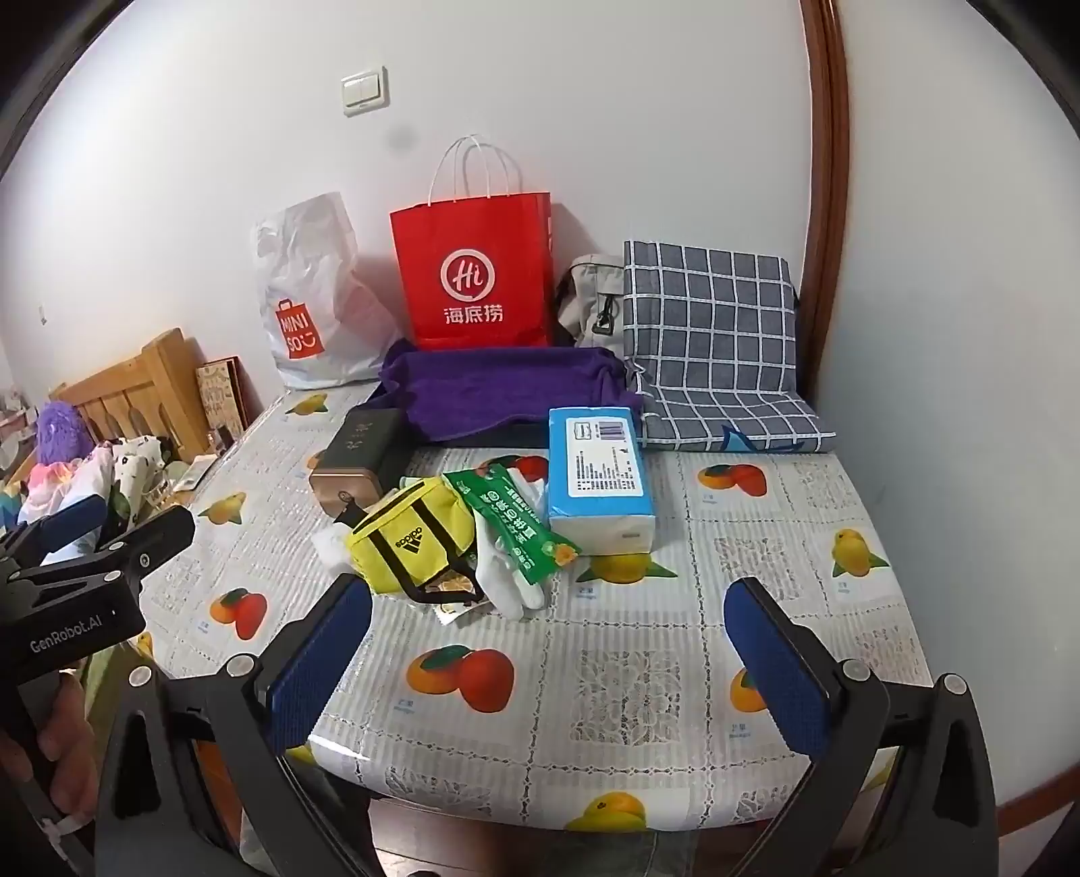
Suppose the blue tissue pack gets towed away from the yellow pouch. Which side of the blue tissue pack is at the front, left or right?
Right
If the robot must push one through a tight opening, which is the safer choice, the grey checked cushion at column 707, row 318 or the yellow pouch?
The yellow pouch
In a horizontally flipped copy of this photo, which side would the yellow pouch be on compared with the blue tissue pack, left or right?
Right
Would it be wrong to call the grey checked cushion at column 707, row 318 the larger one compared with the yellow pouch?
No
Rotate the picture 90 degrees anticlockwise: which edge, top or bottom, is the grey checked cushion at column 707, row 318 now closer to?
Top
